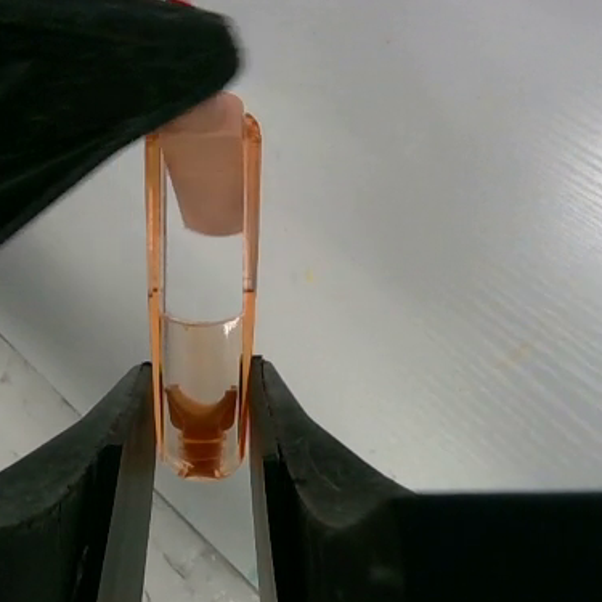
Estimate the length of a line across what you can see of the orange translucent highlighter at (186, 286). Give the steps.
True size ≈ 2.5 cm
Opposite edges: (148, 286), (256, 286)
Size in pixels = 256 − 148 = 108 px
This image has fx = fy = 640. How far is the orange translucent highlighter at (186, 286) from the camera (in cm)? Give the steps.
Distance from the camera = focal length × true size / size in pixels = 640 × 2.5 / 108 = 14.8 cm
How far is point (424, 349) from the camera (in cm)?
30.0
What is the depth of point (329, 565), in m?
0.047
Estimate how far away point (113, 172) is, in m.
0.354
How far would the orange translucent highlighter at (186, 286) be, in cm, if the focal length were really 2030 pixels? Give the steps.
Distance from the camera = focal length × true size / size in pixels = 2030 × 2.5 / 108 = 47.0 cm
